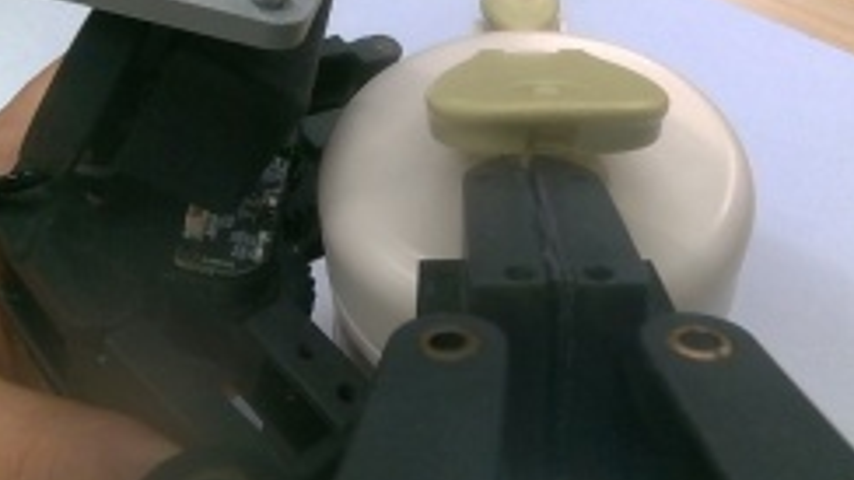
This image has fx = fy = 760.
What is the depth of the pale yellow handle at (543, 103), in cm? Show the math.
True size ≈ 3.0 cm
Edge pixels: (428, 103), (666, 103)
Size in pixels = 666 - 428 = 238 px
Distance from the camera = focal length × true size / size in pixels = 760 × 3.0 / 238 = 9.6 cm
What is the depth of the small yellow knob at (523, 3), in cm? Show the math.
True size ≈ 1.8 cm
Edge pixels: (481, 3), (558, 3)
Size in pixels = 558 - 481 = 77 px
Distance from the camera = focal length × true size / size in pixels = 760 × 1.8 / 77 = 17.8 cm
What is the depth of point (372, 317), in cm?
11.3
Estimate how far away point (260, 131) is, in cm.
10.4
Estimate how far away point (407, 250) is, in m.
0.10
